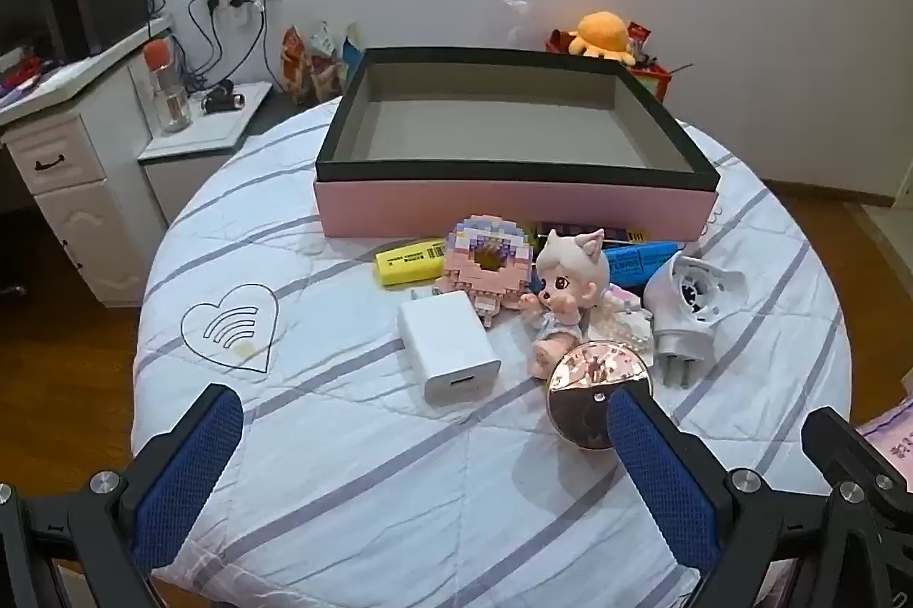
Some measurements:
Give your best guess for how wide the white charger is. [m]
0.041 meters

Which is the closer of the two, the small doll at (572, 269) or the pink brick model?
the small doll

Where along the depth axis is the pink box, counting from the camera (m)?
0.395 meters

